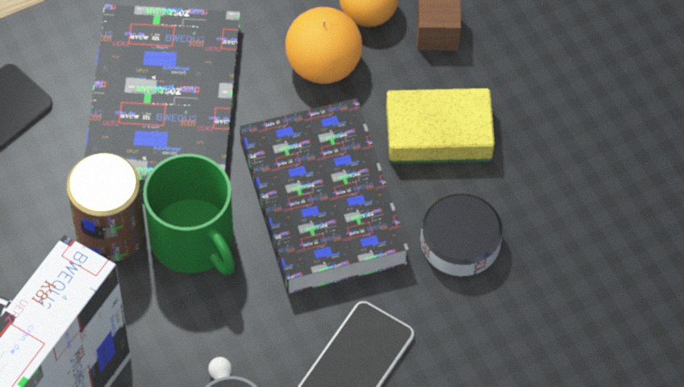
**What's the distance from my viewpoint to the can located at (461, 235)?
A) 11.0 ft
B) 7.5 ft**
B

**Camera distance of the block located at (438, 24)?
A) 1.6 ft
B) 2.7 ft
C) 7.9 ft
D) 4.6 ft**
C

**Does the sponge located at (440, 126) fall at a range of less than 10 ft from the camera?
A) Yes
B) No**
A

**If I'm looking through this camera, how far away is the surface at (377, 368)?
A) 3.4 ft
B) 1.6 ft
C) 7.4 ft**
C

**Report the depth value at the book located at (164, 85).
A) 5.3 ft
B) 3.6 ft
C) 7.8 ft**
C

